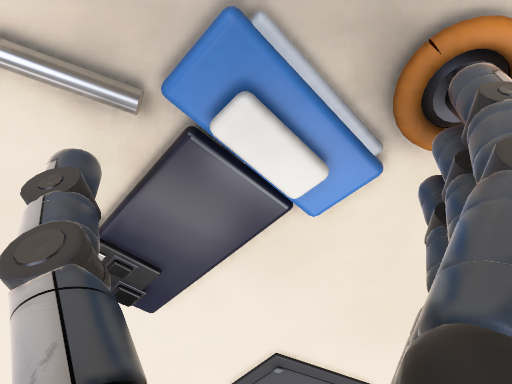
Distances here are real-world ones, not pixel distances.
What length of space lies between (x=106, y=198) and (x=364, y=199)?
0.497 feet

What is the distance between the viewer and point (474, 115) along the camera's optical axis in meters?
0.096

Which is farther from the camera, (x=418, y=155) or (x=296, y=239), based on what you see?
(x=296, y=239)

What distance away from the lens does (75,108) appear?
0.533 feet

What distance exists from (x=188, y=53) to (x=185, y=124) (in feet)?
0.122

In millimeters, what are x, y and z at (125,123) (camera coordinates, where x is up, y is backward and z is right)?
(34, -167, -65)

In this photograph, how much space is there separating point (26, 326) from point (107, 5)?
0.122 meters

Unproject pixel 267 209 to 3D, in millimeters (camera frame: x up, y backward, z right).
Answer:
(-10, -190, 7)

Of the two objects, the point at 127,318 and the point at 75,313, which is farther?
the point at 127,318

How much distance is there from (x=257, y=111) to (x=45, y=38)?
9.5cm

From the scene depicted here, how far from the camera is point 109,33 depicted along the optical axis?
0.462 ft

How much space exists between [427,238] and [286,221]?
0.313 ft

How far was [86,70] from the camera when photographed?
14.6cm

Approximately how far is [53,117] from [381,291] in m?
0.239

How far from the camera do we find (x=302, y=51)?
14.4cm

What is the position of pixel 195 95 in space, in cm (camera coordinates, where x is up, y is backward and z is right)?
(4.2, -14.7, -2.7)

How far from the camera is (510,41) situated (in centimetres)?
12.8

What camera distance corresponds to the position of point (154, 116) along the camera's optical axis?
0.164 metres

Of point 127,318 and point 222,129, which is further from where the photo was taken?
point 127,318

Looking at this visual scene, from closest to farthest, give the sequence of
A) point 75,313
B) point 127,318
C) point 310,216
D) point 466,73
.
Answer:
point 75,313 < point 466,73 < point 310,216 < point 127,318

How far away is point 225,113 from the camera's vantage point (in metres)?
0.144

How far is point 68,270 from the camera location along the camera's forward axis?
0.268 ft

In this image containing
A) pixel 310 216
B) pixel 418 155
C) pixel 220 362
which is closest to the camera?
pixel 418 155
